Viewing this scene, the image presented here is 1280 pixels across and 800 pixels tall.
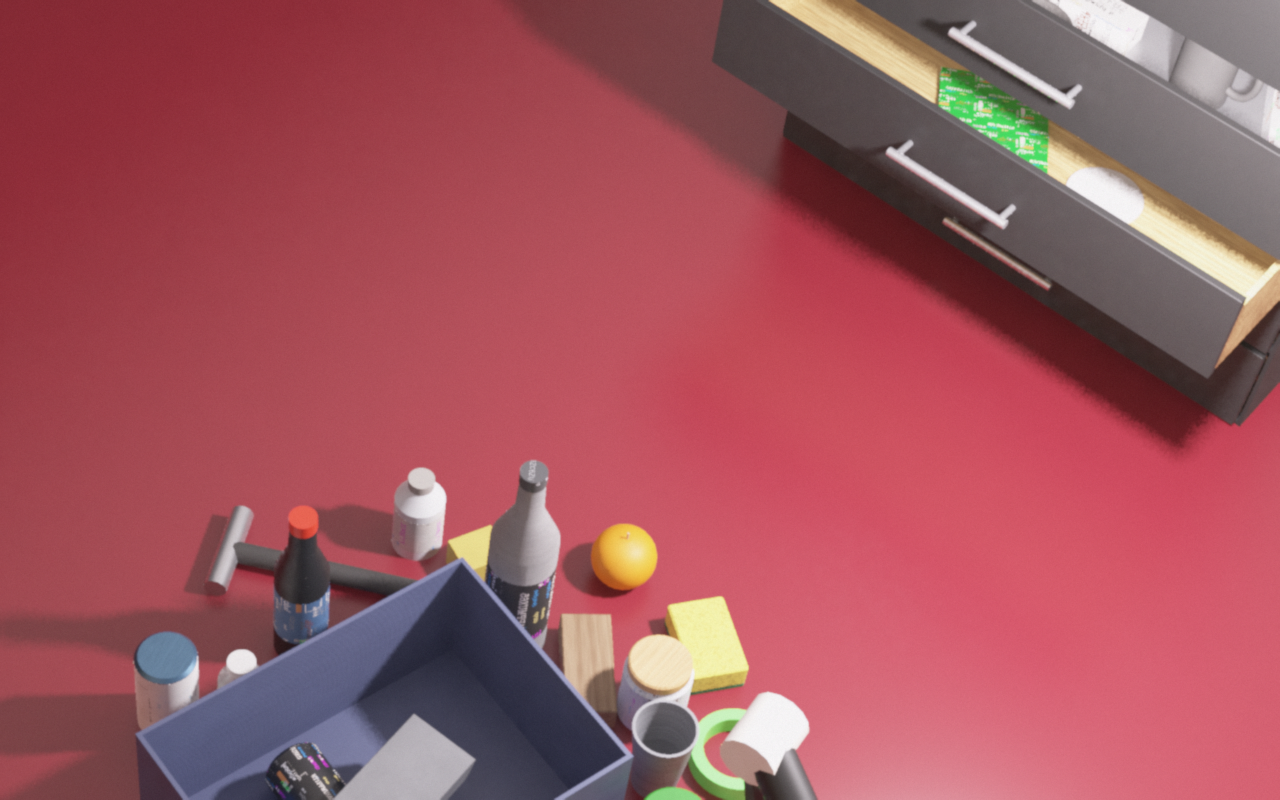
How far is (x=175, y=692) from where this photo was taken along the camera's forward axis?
256.7 centimetres

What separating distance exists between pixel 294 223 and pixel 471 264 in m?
0.234

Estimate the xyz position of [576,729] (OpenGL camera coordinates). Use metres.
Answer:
(-0.067, -0.345, -2.574)

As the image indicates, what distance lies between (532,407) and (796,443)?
0.327 meters

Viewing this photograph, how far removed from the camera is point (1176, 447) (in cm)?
308.5

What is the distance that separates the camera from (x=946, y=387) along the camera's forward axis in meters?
3.104

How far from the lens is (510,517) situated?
260.4 cm

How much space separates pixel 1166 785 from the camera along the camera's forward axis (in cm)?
275.8

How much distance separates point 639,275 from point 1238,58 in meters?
0.835

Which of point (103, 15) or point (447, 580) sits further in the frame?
point (103, 15)

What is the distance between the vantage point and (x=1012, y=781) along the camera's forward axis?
2737mm

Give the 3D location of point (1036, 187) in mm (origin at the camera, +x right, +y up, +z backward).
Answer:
(450, 241, -2785)

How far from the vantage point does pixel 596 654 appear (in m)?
2.740

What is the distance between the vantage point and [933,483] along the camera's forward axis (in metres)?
3.000

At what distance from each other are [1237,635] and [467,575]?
36.88 inches

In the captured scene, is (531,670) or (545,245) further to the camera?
(545,245)
